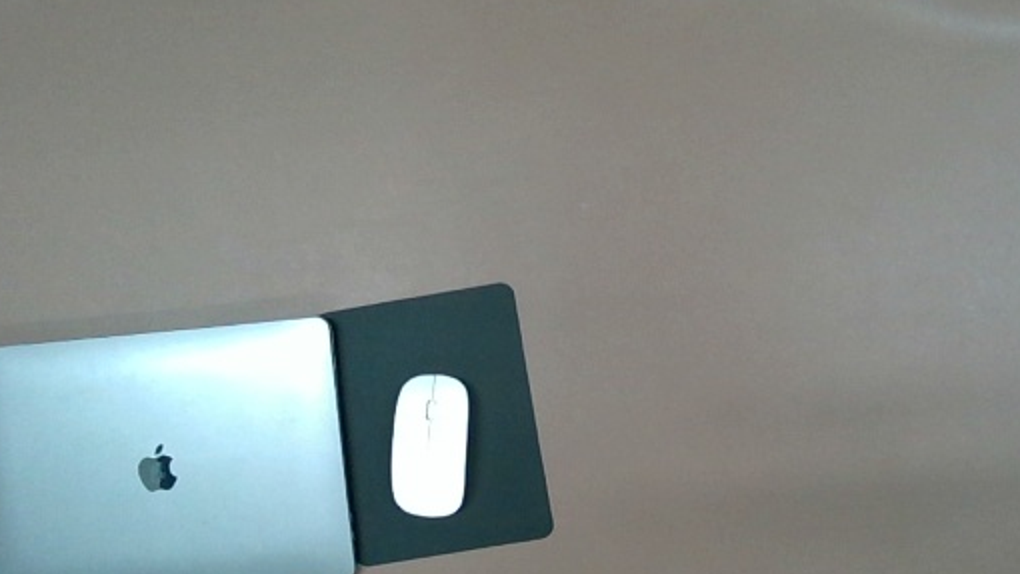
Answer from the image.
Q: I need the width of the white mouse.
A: 59 millimetres.
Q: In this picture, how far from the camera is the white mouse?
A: 611 millimetres.
